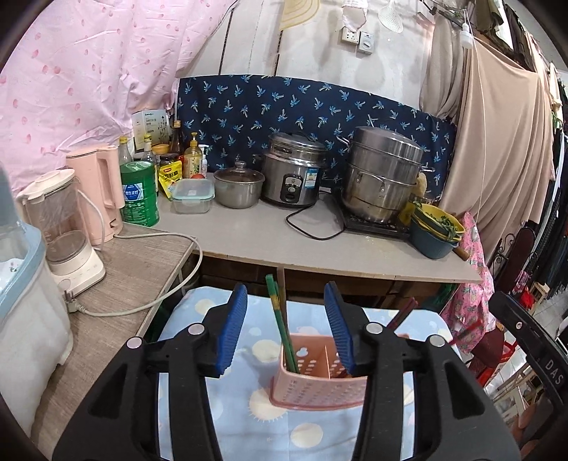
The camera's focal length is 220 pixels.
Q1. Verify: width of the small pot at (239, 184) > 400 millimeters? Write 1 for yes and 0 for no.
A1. 0

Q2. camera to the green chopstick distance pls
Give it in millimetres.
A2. 243 millimeters

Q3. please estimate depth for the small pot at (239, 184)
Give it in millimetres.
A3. 715 millimeters

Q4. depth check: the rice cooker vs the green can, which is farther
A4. The rice cooker

